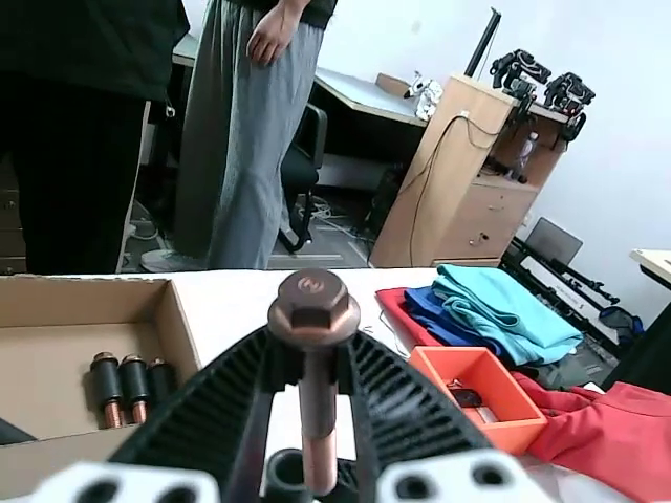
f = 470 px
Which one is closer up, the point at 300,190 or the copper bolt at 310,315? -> copper bolt at 310,315
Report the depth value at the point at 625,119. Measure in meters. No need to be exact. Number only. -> 2.2
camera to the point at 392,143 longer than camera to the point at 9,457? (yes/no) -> Yes
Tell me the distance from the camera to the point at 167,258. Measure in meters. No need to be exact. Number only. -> 1.6
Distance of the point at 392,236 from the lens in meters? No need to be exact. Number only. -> 2.0
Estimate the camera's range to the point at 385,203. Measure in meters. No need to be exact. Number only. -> 2.2
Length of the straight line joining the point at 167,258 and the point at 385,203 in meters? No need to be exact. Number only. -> 1.0
